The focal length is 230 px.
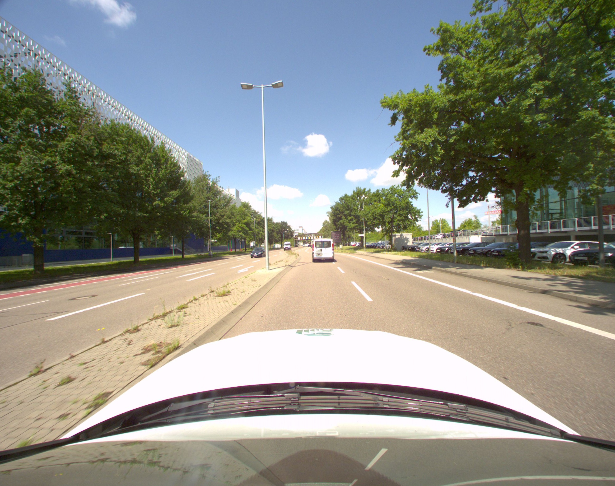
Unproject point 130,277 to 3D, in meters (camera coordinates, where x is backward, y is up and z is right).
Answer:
(-16.35, -2.51, -12.90)

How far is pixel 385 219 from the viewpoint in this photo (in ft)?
93.8

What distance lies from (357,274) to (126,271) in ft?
76.9

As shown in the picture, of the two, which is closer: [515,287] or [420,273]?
[515,287]

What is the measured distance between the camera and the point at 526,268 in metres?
10.6

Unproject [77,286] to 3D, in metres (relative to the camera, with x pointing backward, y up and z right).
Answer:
(-12.97, -2.48, -13.21)

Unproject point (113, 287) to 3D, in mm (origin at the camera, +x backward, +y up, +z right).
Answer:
(-11434, -2233, -9876)

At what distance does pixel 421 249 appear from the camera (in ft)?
94.3

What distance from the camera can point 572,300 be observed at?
5976 millimetres

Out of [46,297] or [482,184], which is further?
[482,184]

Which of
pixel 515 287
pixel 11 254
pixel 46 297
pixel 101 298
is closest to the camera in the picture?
pixel 515 287

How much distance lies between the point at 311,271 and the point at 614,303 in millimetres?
10358

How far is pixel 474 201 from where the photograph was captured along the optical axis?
1607 centimetres

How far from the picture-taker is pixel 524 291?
7.15 metres

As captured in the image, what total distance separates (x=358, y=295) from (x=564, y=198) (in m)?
9.24

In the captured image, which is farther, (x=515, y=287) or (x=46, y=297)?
(x=46, y=297)

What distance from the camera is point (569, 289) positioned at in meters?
6.60

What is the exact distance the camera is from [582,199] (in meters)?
8.55

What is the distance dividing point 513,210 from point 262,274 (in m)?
13.3

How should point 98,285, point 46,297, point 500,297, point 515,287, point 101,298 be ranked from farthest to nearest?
point 98,285 > point 46,297 > point 101,298 > point 515,287 > point 500,297

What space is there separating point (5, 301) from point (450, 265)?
21094 millimetres

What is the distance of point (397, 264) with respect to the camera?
55.1ft

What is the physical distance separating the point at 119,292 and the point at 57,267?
2745 cm
